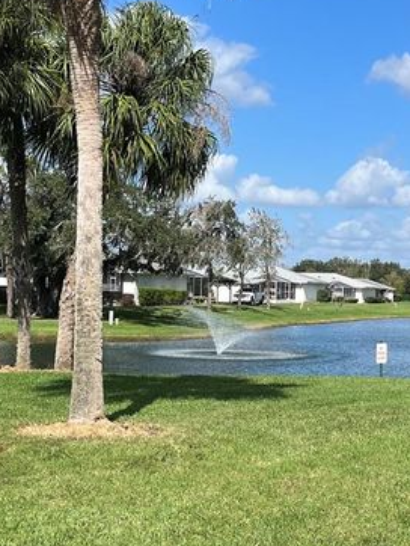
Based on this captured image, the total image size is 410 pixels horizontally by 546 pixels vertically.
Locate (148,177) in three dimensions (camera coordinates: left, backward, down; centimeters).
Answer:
(107, -1723, -182)

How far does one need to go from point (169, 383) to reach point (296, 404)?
341 cm

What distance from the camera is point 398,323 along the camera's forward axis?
193 ft

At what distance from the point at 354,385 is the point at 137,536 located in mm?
9421

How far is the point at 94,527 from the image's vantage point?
5.39 meters

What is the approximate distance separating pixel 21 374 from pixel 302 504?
1012 centimetres

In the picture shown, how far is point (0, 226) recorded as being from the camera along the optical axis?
144 ft

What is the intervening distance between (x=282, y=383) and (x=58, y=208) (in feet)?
94.4

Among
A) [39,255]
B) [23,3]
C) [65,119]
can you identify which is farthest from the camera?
[39,255]

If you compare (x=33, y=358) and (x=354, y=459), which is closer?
(x=354, y=459)

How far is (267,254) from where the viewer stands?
2537 inches

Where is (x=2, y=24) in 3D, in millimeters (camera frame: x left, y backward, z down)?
(3129, -14202, -3837)

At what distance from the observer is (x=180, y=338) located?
39.5m

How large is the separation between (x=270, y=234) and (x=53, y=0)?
5584cm

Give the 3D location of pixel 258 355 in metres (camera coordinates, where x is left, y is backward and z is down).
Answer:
(-1.72, -28.73, 2.64)

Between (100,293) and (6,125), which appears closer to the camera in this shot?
(100,293)

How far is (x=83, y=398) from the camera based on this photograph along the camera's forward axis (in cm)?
879

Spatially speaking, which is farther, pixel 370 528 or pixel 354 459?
pixel 354 459

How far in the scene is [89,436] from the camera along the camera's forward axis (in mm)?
8253

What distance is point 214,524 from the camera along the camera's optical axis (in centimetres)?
544

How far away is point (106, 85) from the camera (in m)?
16.4

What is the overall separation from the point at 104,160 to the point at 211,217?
138ft

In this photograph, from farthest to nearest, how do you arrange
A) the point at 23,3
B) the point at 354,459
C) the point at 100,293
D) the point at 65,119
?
1. the point at 65,119
2. the point at 23,3
3. the point at 100,293
4. the point at 354,459
